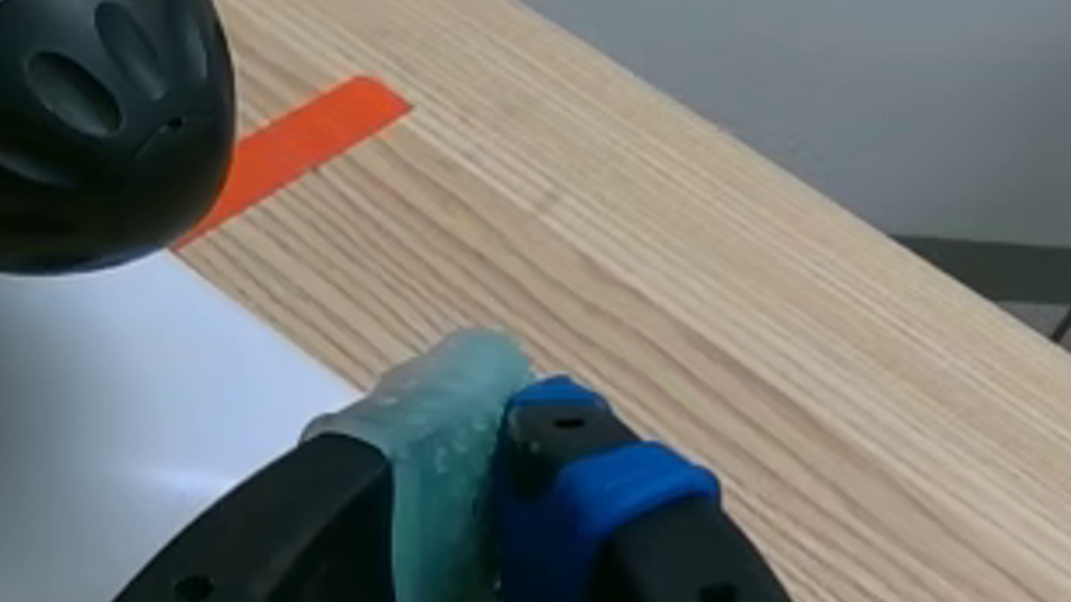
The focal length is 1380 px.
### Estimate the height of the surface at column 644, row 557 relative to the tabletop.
6.6 in

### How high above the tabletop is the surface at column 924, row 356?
0.0 in

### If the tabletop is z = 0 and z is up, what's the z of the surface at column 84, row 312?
2.3 in

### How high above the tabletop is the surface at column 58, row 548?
2.0 in

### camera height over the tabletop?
9.7 in

